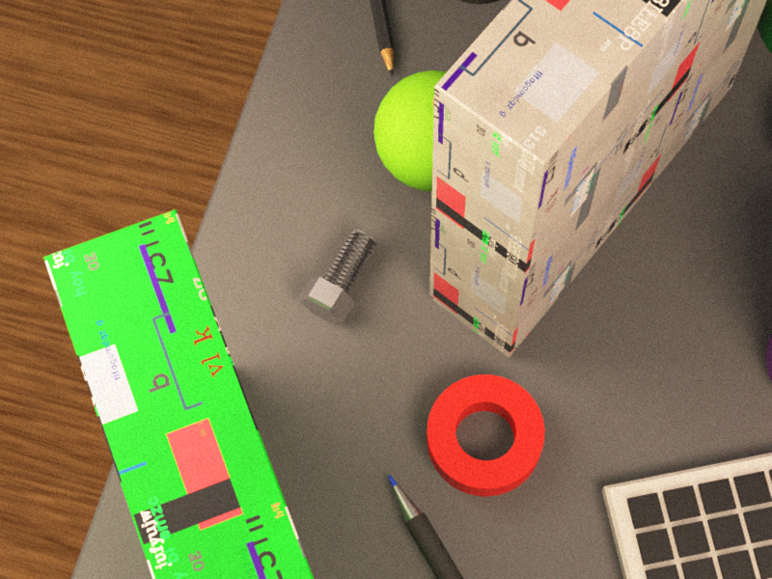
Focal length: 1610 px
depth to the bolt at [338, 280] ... 0.871 m
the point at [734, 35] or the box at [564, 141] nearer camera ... the box at [564, 141]
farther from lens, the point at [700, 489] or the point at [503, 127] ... the point at [700, 489]
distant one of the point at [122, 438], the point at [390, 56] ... the point at [390, 56]
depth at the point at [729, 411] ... 0.863 m
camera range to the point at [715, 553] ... 0.824 m
